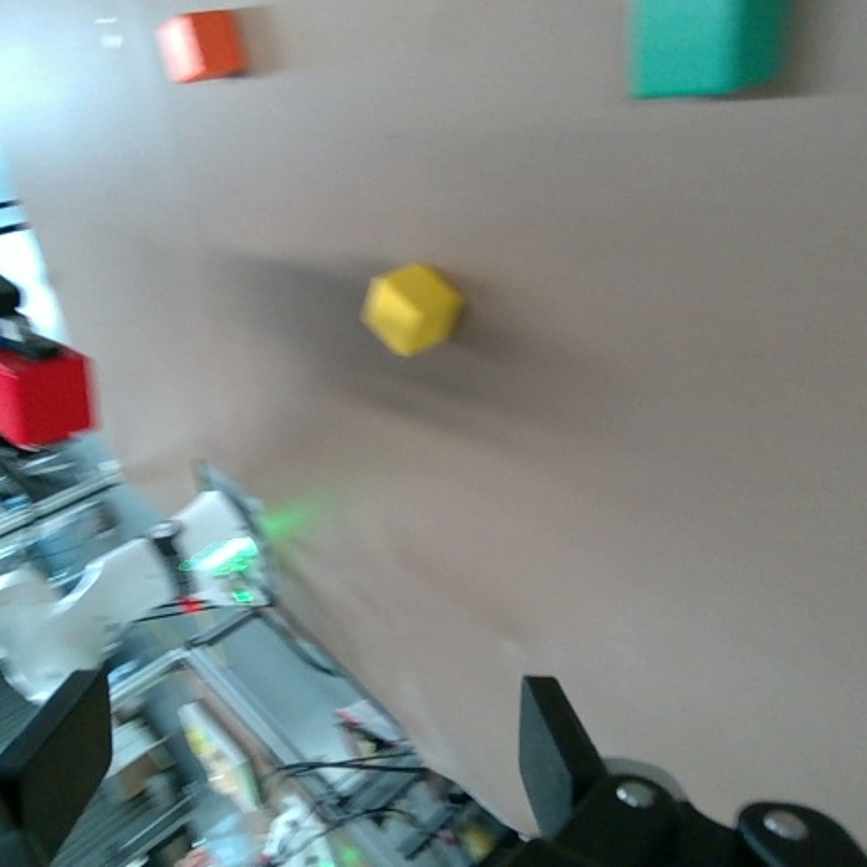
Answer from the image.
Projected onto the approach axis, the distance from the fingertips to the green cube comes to 18 cm.
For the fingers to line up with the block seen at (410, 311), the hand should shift 5 cm to the right.
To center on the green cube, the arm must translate right.
